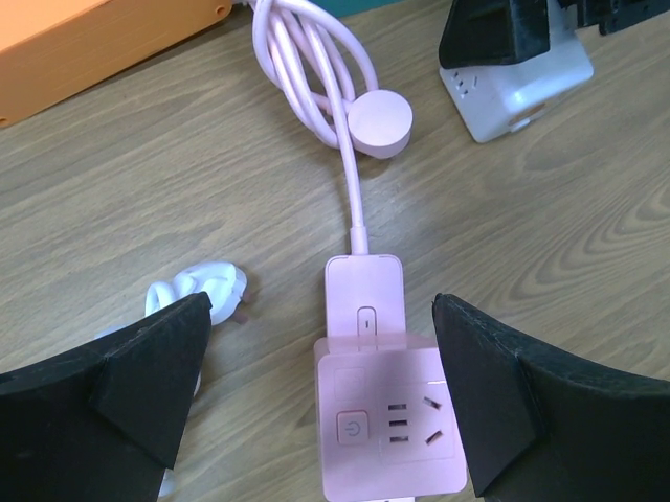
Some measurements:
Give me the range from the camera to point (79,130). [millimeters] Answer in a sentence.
From the lens, point (79,130) is about 249 millimeters away.

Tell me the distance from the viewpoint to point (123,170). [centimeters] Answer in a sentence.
Point (123,170) is at a depth of 24.9 centimeters.

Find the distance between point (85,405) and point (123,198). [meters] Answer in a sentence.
Between point (85,405) and point (123,198), the distance is 0.200 meters.

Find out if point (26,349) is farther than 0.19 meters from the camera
Yes

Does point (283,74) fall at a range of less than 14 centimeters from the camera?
No

